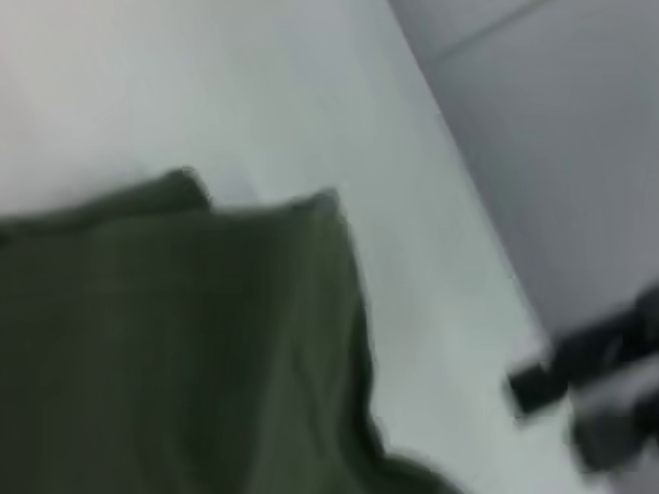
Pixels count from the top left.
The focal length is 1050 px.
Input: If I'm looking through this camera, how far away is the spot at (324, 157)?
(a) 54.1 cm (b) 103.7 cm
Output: (a)
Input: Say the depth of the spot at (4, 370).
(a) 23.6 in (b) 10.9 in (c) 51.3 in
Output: (b)
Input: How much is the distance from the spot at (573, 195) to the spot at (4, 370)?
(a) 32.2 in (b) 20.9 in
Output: (b)
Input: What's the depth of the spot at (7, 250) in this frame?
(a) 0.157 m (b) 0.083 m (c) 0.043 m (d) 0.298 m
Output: (d)
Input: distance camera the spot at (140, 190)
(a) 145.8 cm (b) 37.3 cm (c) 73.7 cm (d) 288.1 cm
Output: (b)
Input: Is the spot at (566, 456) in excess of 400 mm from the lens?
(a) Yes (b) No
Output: (a)
